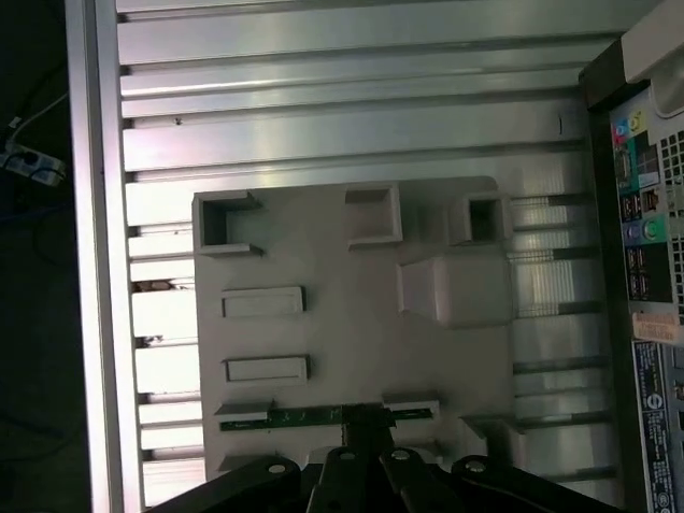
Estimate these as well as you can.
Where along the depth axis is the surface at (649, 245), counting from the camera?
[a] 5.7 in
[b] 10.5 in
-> b
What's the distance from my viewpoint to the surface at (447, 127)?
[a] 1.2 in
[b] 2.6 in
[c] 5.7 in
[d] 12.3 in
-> d
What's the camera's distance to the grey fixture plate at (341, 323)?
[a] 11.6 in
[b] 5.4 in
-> a
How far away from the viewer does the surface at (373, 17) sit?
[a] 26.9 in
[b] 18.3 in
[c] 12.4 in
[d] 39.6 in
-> c
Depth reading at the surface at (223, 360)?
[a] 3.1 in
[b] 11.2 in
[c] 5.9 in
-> b
